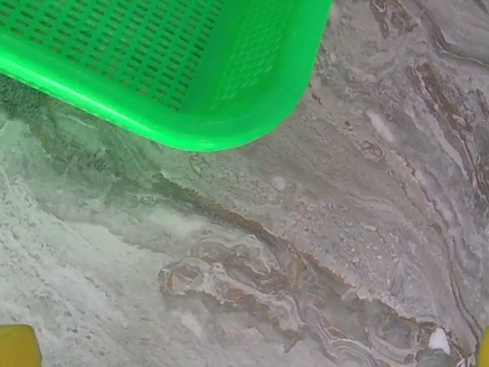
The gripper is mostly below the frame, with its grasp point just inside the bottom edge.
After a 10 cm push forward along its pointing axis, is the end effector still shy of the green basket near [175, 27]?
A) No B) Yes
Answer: B)
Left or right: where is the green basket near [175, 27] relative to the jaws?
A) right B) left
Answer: B)
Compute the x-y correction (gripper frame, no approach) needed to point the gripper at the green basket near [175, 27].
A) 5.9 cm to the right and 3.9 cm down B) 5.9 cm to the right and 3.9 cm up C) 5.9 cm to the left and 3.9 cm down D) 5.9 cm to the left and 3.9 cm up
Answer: D)
